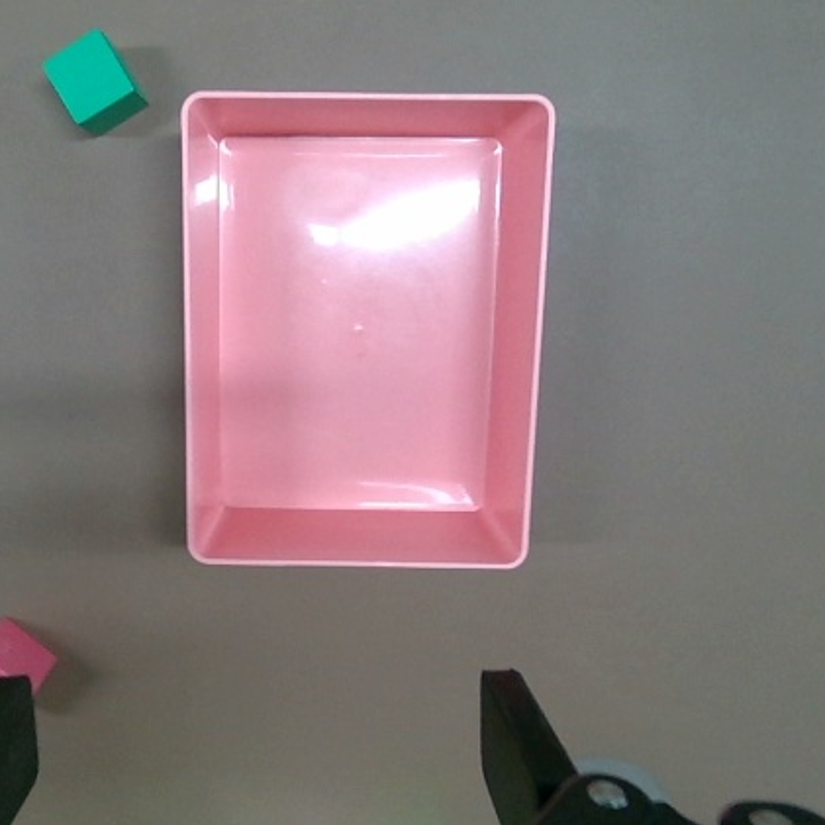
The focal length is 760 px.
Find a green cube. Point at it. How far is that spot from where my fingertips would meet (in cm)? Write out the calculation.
Where the fingertips would meet: pixel (258, 682), depth: about 16.4 cm
Green cube: pixel (97, 89), depth: about 53.2 cm
Ahead = object depth - fingertip depth = 53.2 - 16.4 = 36.8 cm
Right of the fingertips: about -13.8 cm
Down from the fingertips: about -28.4 cm
Total distance = sqrt(ahead^2 + right^2 + down^2) = sqrt(36.8^2 + (-13.8)^2 + (-28.4)^2) = 48.5 cm
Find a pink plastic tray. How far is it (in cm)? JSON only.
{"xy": [367, 232], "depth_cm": 59.3}
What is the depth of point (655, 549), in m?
0.636
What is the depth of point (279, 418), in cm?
62.3
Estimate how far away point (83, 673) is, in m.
0.668
